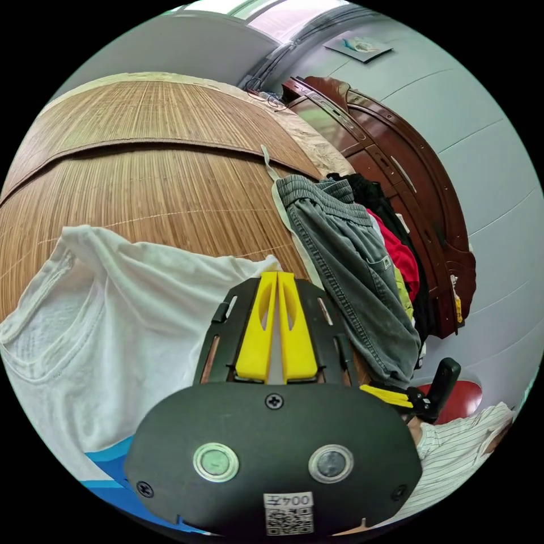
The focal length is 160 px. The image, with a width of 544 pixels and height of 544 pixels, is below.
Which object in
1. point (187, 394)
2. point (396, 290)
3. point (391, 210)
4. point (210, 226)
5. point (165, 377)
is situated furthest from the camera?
point (391, 210)

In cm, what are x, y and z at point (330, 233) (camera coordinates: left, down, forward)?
(-12.4, -9.4, 33.1)

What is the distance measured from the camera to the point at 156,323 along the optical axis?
0.15 meters

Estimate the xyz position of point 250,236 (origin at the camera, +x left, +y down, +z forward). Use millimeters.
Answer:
(44, -78, 302)

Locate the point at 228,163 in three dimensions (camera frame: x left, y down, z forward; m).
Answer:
(0.113, -0.285, 0.335)

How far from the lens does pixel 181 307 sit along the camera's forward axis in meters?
0.17

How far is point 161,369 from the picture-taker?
140 millimetres

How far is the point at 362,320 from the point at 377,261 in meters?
0.15

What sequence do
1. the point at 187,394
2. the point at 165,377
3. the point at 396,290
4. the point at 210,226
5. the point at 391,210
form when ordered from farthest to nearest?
the point at 391,210 > the point at 396,290 > the point at 210,226 > the point at 165,377 > the point at 187,394

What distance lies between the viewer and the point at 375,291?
334mm

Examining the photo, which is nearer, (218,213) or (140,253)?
(140,253)

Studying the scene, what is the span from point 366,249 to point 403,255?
0.35 meters

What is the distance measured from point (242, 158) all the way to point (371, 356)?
648 millimetres

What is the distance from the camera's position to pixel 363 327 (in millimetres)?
362

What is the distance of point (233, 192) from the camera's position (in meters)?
0.31

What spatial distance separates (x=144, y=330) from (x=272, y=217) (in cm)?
32.6

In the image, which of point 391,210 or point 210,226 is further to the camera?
point 391,210

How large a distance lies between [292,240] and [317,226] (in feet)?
0.22

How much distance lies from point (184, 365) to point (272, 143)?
0.78 m

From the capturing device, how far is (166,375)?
0.14 m

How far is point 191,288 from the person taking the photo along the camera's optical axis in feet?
0.59

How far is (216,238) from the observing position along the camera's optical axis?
0.25m

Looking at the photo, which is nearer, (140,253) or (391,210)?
(140,253)
